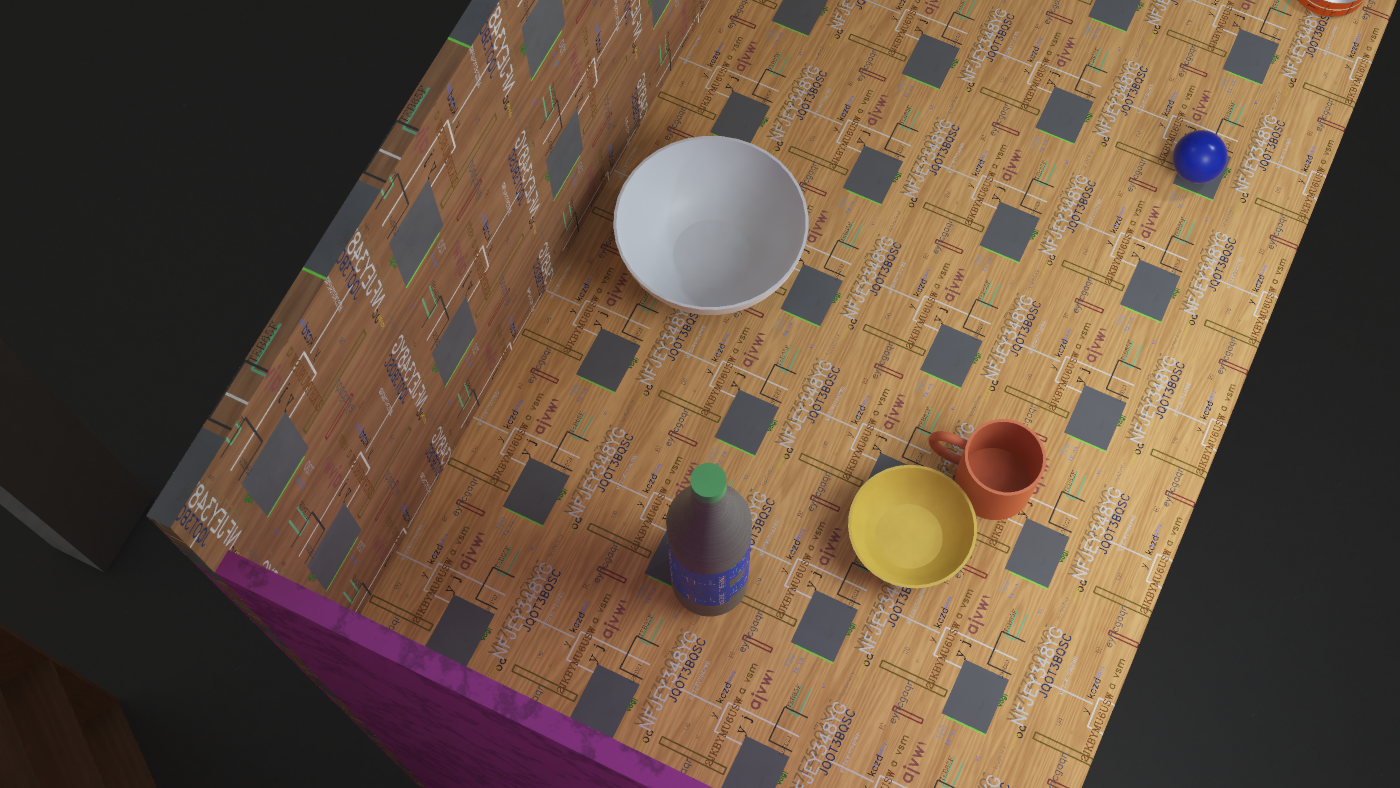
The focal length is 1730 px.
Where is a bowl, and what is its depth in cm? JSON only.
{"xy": [912, 526], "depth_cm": 171.4}
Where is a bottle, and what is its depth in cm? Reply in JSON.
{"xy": [709, 543], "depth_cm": 149.4}
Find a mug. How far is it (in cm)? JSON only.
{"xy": [995, 466], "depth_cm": 173.6}
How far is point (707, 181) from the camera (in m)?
1.834
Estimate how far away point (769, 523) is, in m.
1.720
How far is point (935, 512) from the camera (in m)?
1.716
